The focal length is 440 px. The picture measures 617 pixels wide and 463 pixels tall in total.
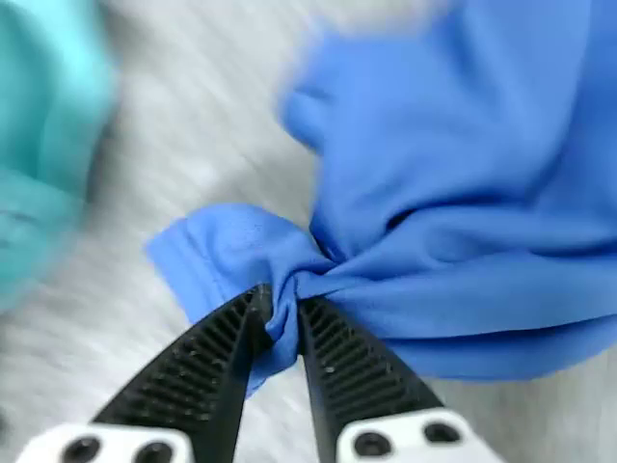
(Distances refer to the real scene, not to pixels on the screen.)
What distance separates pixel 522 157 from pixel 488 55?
0.04 meters

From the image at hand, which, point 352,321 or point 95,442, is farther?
point 352,321

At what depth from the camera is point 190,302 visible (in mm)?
151

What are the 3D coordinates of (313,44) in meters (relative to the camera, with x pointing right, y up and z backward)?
(0.006, 0.065, -0.159)

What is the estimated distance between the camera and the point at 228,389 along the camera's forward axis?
0.09m

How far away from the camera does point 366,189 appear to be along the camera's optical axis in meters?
0.15

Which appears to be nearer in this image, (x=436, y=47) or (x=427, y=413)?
(x=427, y=413)

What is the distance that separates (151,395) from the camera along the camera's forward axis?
0.284 feet

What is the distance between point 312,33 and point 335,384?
0.12m

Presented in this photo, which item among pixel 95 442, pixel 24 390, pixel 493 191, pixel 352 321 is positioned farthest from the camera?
pixel 24 390

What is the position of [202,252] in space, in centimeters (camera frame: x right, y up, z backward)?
(-3.2, -0.9, -14.9)

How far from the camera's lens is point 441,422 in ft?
0.25

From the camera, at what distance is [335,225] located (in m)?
0.15

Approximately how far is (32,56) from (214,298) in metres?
0.10

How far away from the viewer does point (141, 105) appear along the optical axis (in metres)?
0.16

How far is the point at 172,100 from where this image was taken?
0.534 ft

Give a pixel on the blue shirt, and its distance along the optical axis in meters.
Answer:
[463,183], 0.149 meters

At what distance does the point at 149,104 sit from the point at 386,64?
0.09 metres
